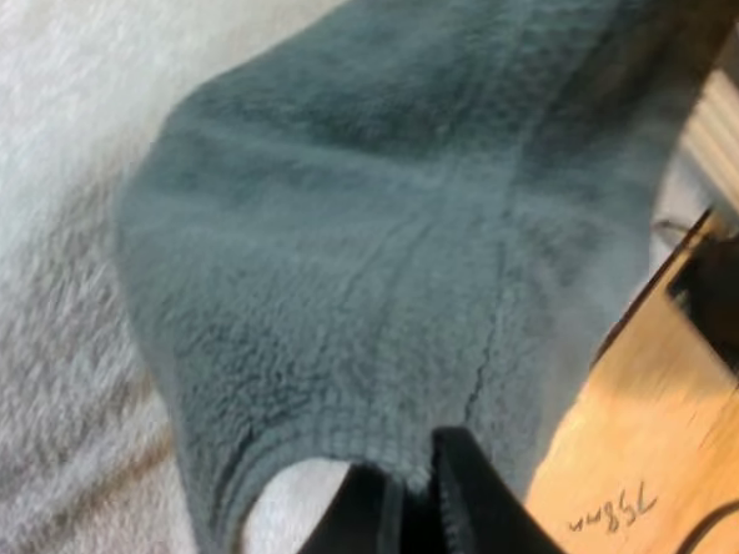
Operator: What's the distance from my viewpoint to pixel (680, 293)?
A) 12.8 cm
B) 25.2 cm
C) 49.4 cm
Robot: C) 49.4 cm
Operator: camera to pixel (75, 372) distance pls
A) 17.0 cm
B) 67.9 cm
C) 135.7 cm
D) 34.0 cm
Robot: D) 34.0 cm
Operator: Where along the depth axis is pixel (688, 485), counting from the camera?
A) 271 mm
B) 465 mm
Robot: B) 465 mm
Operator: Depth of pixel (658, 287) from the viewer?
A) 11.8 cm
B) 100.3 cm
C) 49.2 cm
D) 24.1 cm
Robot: C) 49.2 cm
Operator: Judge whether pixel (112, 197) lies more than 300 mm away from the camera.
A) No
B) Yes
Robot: B) Yes
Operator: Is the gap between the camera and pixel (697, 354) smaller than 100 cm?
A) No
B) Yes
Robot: B) Yes
